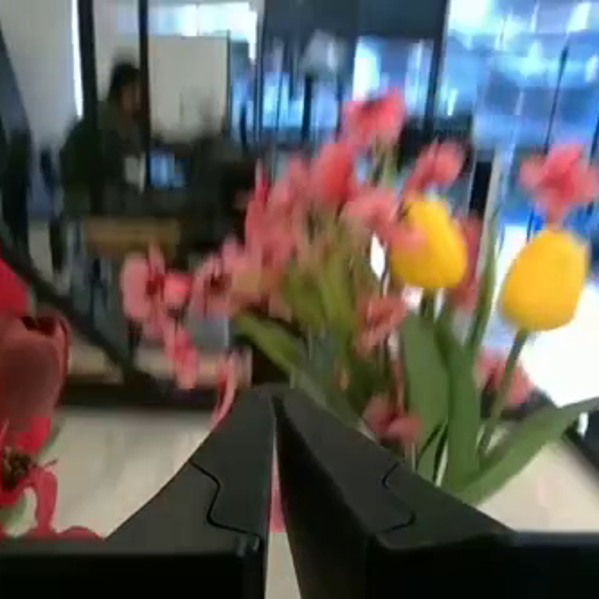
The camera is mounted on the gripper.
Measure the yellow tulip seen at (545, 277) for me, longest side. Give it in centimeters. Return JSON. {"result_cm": 4.4}
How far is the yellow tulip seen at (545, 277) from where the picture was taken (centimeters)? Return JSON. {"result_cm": 24.6}
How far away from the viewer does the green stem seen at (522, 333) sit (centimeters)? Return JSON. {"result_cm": 26.0}
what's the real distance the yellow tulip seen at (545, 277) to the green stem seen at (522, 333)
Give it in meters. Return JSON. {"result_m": 0.028}
